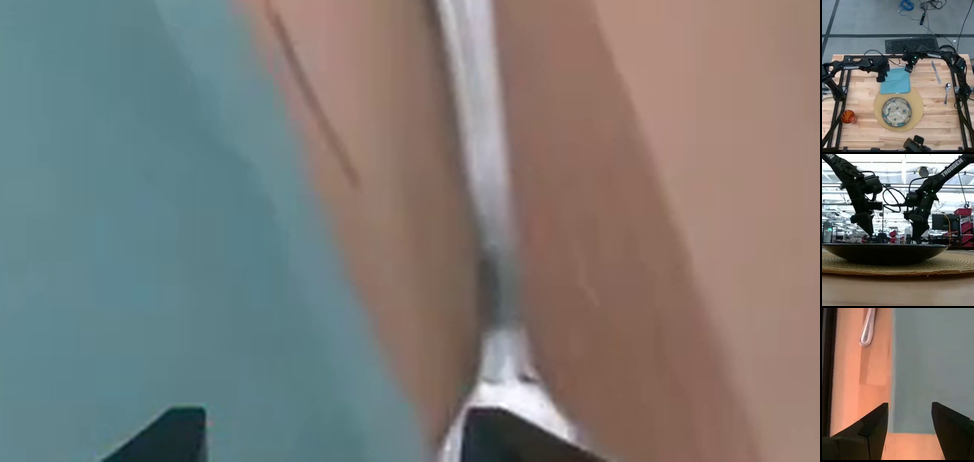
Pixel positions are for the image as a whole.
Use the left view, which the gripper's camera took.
Relative to the camera, pixel x=735, y=78 sits at a depth of 16.0 cm.
The distance from the camera to the fork located at x=500, y=301 is 15.5 cm.
Pixel x=395, y=16 appears at a camera distance of 15.5 cm.
The distance between the camera and pixel x=506, y=399 comes out to 15.4 cm.
The photo places pixel x=624, y=98 at a depth of 15.8 cm.
The camera sees pixel x=745, y=383 at a depth of 16.0 cm.
